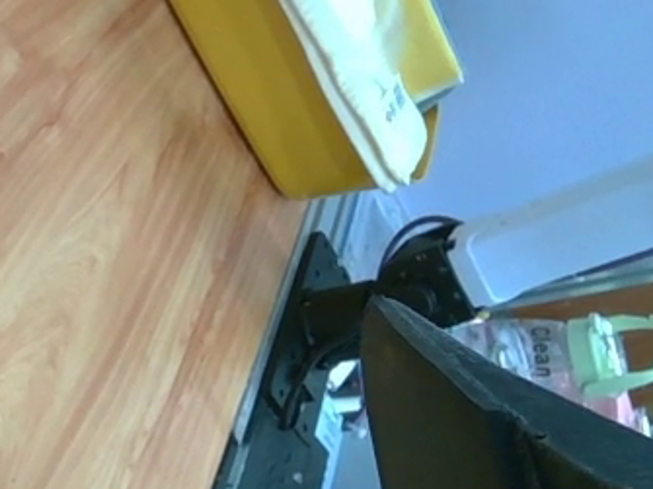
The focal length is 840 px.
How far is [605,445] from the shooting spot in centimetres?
9.2

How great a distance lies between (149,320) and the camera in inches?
21.43

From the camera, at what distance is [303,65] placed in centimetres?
64.6

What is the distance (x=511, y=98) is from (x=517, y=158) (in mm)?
75

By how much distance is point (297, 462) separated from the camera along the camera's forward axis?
2.188 feet

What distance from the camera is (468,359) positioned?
0.12m

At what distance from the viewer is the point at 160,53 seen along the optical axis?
63.3 centimetres

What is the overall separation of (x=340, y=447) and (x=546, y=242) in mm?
249

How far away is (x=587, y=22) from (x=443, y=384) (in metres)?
0.80

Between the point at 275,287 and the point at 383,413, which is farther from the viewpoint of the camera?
the point at 275,287

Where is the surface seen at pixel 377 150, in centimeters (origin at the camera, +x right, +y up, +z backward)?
(3.6, 7.1, -65.8)

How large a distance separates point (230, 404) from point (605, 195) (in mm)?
291

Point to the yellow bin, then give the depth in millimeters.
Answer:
(238,28), 645 millimeters

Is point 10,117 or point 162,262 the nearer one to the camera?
point 10,117

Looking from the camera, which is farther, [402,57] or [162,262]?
[402,57]

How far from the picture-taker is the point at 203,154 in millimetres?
655

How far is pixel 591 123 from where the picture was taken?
3.000 feet

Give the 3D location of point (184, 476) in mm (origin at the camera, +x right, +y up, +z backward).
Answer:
(-92, -149, -539)
